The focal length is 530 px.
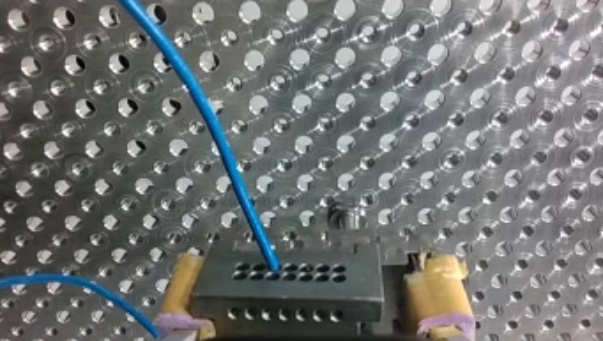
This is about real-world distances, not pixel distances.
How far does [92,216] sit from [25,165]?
0.040 meters

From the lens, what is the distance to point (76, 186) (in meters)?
0.268

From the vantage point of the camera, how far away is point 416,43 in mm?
233

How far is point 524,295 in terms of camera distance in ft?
0.929

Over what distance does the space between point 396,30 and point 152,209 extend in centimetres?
14.7

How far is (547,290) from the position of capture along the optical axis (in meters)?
0.281

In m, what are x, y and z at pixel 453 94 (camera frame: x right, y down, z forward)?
(0.069, -0.034, 0.241)

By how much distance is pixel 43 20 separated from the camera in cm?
23.6

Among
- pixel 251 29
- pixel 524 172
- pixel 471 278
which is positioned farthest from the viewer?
pixel 471 278

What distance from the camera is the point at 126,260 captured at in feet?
0.934

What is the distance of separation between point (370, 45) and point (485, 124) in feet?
0.214

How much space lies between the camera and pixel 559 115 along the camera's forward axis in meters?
0.243

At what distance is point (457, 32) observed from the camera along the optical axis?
0.756 ft

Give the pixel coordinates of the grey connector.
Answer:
(289, 288)

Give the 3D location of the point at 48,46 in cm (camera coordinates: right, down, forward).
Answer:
(-11.1, -5.4, 24.1)

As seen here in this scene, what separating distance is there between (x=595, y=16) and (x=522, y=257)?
120 millimetres

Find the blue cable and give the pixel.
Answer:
(223, 152)

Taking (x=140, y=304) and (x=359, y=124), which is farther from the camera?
(x=140, y=304)

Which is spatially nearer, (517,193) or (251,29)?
(251,29)
